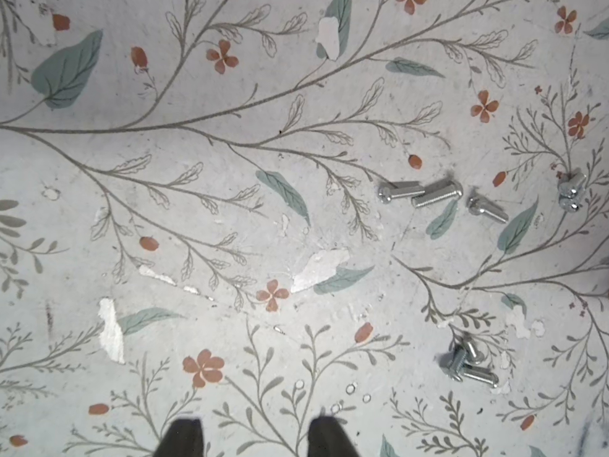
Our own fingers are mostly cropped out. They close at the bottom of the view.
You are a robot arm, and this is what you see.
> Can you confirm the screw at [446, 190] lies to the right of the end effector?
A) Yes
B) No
A
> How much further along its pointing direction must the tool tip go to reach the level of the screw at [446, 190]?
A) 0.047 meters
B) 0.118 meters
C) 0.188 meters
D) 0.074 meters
B
